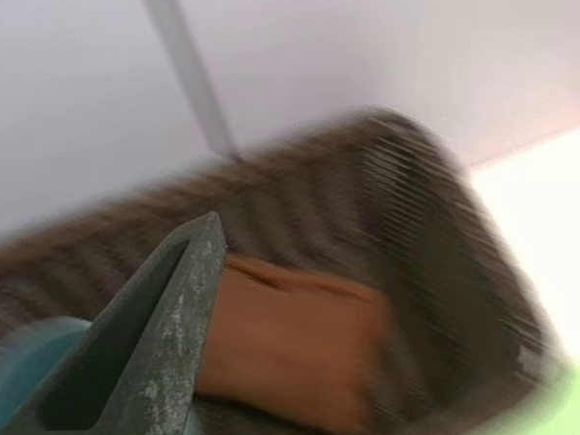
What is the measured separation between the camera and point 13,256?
0.374m

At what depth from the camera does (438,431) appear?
0.275 metres

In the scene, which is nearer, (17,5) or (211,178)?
(17,5)

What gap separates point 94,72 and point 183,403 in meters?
0.243

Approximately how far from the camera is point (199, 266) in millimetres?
114

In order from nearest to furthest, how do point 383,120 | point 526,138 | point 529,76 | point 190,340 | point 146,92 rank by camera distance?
1. point 190,340
2. point 146,92
3. point 383,120
4. point 529,76
5. point 526,138

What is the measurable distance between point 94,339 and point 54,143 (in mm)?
270

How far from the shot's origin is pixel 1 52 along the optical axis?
0.973 ft

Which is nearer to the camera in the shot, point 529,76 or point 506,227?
point 529,76

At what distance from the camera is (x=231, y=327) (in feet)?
1.147

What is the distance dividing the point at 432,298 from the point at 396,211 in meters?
0.060

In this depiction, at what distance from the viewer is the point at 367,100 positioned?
1.258ft

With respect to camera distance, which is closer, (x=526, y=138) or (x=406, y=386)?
(x=406, y=386)

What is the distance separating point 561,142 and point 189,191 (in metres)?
0.290

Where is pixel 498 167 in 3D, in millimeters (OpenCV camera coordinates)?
(162, -39, 471)

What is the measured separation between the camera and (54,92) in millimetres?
319

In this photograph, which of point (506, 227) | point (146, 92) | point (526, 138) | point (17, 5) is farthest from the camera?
point (526, 138)

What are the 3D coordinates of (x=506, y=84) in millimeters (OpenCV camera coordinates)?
(146, -91, 411)

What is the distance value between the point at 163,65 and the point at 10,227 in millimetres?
134

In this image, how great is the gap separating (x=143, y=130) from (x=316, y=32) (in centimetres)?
10.5

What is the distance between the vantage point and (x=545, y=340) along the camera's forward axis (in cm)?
28.5

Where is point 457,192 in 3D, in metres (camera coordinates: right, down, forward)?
(0.093, -0.014, 0.340)

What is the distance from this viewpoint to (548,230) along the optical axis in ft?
1.413
